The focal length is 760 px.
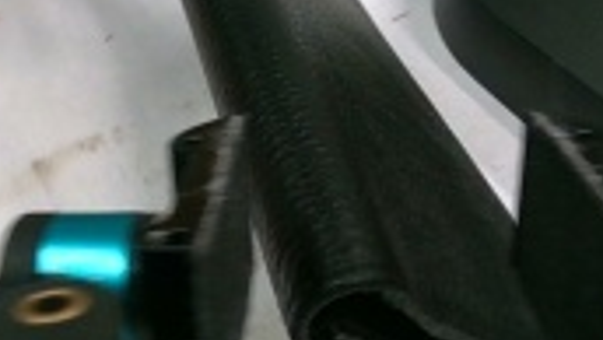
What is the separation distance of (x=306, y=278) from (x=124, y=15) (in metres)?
0.201

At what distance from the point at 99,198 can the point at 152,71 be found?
5.9 cm

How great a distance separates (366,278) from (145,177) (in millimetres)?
133

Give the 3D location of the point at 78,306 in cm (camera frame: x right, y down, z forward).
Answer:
(-2.2, 1.3, 7.4)

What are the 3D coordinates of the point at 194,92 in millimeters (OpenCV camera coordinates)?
(-35, -25, 257)

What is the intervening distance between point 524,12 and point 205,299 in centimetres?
23.1

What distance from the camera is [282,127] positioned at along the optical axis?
14.2 cm

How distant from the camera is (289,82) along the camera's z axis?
0.506 feet

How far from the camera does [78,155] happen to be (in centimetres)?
23.7

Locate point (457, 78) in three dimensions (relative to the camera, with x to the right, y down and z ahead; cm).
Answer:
(5.3, -3.0, 25.7)

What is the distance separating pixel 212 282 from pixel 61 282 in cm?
1.6

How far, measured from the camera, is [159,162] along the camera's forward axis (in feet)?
0.770

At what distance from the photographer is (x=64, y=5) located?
295 millimetres

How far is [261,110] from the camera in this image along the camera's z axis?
5.84 inches

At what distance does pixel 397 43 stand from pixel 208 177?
0.614 ft

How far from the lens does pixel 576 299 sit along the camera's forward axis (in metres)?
0.091

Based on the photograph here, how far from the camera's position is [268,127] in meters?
0.144

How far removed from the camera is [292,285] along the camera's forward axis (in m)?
0.118
